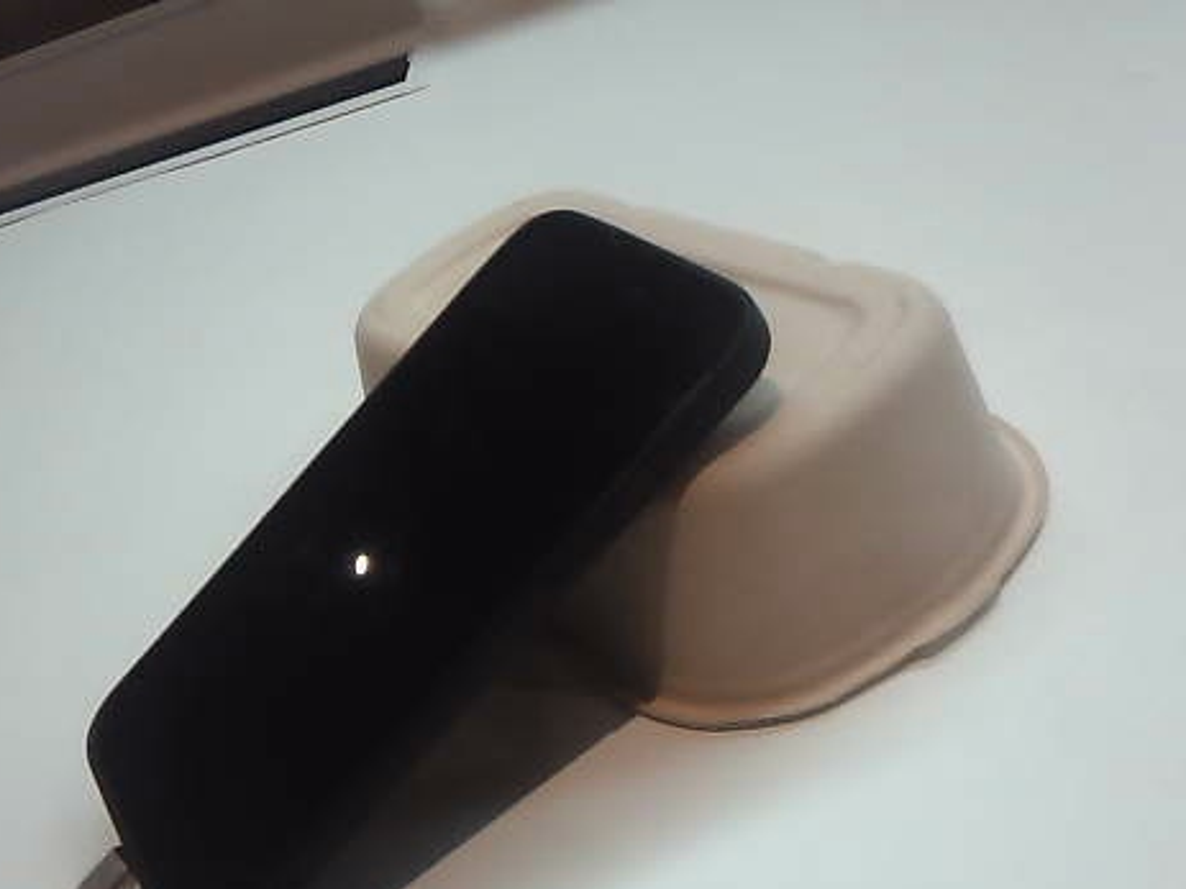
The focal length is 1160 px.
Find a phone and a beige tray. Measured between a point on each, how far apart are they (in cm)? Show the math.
Phone: at (585, 359), depth ≈ 23.2 cm
Beige tray: at (859, 511), depth ≈ 22.6 cm
Offset across the image ≈ 6.1 cm
Depth offset = 23.2 - 22.6 = 0.6 cm
Straight-line distance = √(offset across the image² + depth offset²) = √(6.1² + 0.6²) = 6.1 cm
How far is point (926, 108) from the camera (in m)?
0.405
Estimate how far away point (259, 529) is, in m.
0.263
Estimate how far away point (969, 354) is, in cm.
30.3
